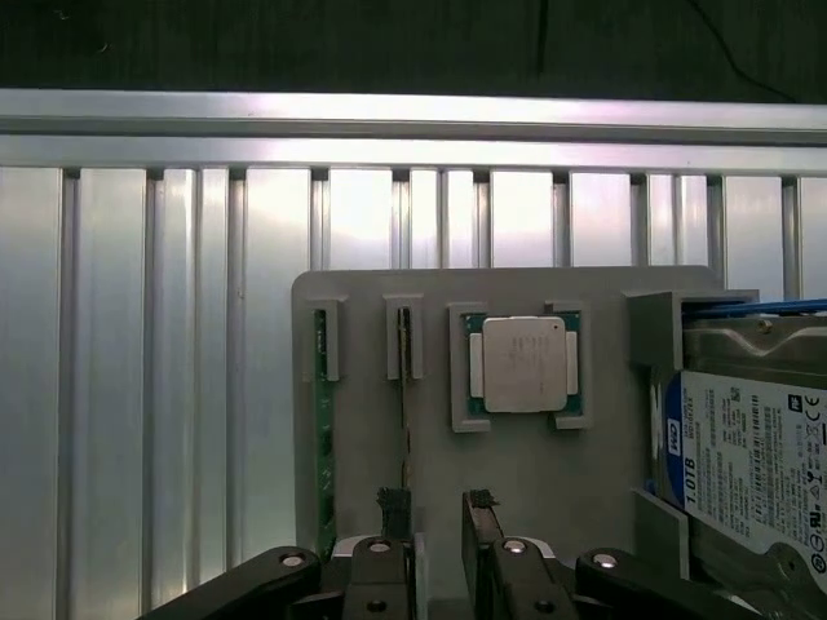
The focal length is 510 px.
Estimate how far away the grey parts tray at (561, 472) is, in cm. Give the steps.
True size ≈ 16.8 cm
Edges: (297, 439), (648, 434)
Apparent size = √((648 − 297)² + (439 − 434)²) = 351 px
Distance = focal length × true size / apparent size = 510 × 16.8 / 351 = 24.4 cm
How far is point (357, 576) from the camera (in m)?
0.10
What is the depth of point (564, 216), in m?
0.26
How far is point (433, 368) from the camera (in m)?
0.24
